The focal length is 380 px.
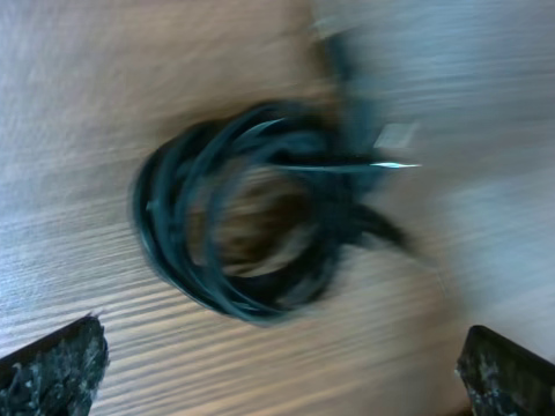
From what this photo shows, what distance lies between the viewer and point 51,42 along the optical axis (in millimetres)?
120

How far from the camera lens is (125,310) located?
174mm

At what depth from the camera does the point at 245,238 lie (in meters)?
0.172

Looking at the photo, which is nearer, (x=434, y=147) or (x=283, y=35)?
(x=283, y=35)

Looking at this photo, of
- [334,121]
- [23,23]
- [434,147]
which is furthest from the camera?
[434,147]

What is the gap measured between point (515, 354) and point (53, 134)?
0.150m

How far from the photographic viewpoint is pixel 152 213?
0.491 feet

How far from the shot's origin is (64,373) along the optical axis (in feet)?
0.262

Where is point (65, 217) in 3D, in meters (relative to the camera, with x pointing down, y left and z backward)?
(0.004, 0.082, -0.147)

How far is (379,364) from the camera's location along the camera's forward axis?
0.248 meters

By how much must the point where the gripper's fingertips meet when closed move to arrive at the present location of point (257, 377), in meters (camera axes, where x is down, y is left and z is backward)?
(0.066, 0.014, -0.126)

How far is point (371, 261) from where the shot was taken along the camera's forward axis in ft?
0.661

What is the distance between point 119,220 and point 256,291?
0.228ft

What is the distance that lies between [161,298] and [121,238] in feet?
0.120

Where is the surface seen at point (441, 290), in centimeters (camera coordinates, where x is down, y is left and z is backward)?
(5.1, -10.2, -22.9)

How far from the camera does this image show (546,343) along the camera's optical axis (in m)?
0.299

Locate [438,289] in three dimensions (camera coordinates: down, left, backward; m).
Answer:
(0.050, -0.100, -0.228)

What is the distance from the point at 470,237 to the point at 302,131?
5.02 inches

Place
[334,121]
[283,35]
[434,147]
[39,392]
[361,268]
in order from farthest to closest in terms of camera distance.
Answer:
1. [361,268]
2. [434,147]
3. [334,121]
4. [283,35]
5. [39,392]

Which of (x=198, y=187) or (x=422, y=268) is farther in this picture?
(x=422, y=268)

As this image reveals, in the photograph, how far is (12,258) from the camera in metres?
0.149

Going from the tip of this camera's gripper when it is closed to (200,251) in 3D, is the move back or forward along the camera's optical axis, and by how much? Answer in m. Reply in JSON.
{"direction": "forward", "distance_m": 0.068}

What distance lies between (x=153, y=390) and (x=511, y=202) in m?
0.225

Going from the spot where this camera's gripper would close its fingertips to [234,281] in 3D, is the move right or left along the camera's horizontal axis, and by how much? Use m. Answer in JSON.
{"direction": "left", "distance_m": 0.022}

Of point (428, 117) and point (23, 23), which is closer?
point (23, 23)

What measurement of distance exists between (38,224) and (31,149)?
30 millimetres

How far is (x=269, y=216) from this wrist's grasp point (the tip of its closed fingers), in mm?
81
